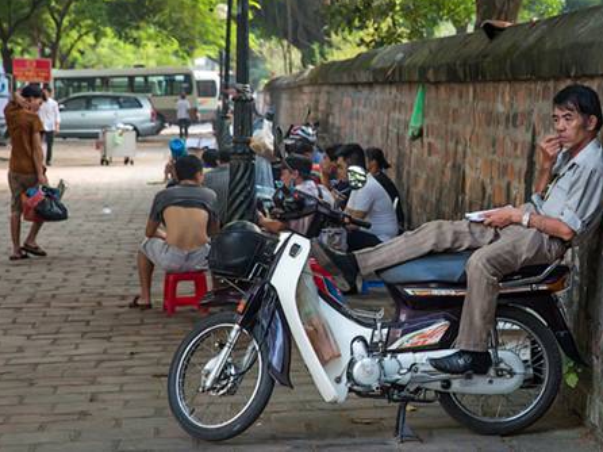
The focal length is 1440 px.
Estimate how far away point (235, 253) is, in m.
6.312
